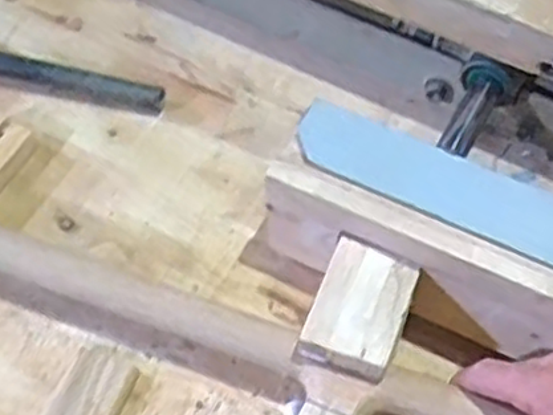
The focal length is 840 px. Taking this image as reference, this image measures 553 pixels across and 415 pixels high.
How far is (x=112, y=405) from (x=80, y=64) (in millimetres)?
325

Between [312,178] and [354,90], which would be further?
[354,90]

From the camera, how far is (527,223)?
52.9 cm

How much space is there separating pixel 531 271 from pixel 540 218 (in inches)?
1.69

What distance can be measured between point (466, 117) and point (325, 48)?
149 millimetres

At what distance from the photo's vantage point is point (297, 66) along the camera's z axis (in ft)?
2.598

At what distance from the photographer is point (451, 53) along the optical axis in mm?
686

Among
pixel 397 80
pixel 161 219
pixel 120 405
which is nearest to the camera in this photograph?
pixel 120 405

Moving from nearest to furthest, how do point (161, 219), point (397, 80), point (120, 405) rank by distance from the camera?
1. point (120, 405)
2. point (161, 219)
3. point (397, 80)

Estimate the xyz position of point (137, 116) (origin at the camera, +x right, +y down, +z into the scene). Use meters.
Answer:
(-0.115, -0.076, 0.720)

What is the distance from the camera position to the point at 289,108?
733 millimetres

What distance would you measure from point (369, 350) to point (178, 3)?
440 millimetres

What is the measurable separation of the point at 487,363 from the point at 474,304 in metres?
0.053

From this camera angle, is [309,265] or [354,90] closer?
[309,265]

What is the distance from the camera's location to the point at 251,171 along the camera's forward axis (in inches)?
27.27

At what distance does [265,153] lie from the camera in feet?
2.326

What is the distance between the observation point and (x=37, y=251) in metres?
0.590

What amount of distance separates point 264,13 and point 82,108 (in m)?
0.183

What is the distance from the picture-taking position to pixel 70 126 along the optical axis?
0.721m

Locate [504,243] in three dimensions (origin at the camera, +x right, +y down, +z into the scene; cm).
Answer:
(14.5, 2.3, 52.1)

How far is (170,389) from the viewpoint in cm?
59.5

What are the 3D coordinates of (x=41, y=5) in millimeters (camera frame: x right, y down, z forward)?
(-213, -184, 801)
